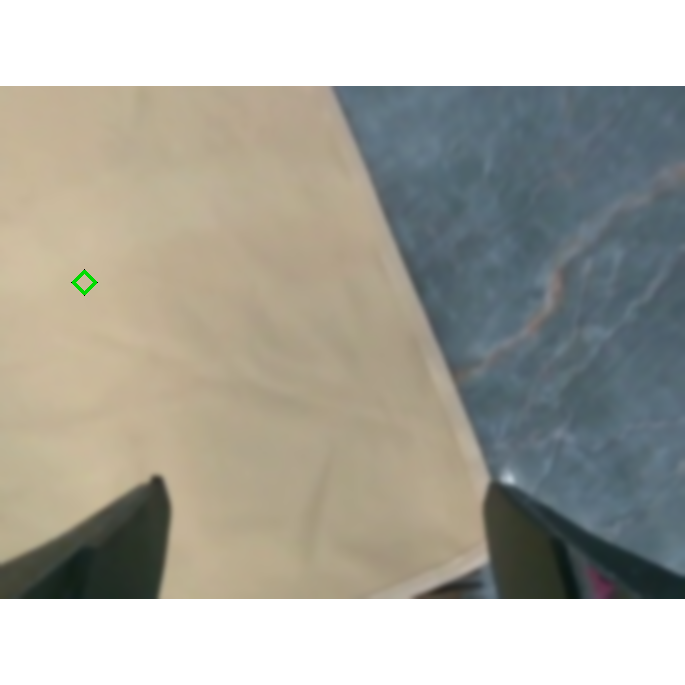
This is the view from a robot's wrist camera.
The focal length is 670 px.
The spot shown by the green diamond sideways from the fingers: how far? About 12.3 centimetres left.
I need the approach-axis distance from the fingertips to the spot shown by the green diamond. 18.5 centimetres forward.
